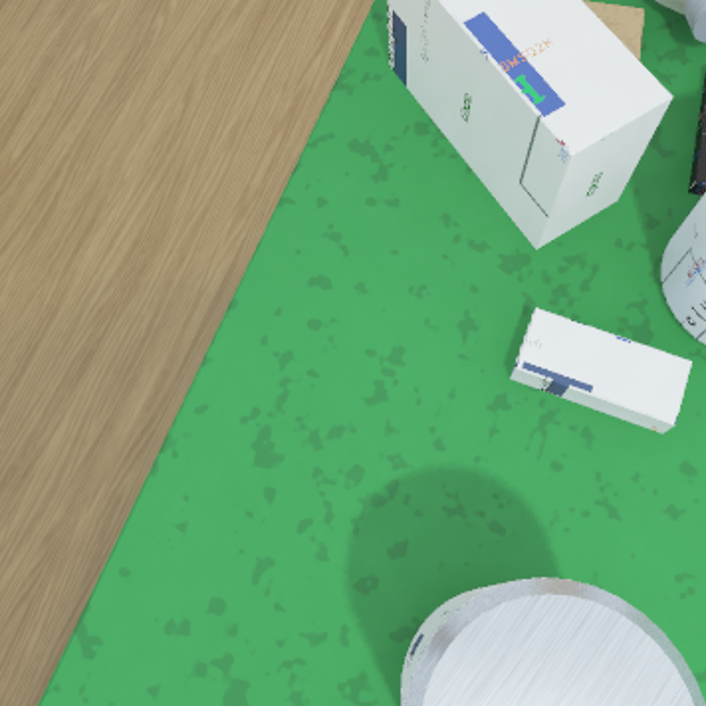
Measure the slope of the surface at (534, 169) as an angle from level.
90 deg
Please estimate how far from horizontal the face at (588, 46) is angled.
0 deg
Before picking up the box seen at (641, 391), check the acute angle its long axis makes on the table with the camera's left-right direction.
22 deg
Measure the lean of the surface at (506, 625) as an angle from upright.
90 deg
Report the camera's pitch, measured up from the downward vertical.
20 deg
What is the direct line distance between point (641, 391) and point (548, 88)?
125 millimetres
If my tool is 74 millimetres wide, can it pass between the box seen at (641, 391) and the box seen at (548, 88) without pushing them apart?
Nope
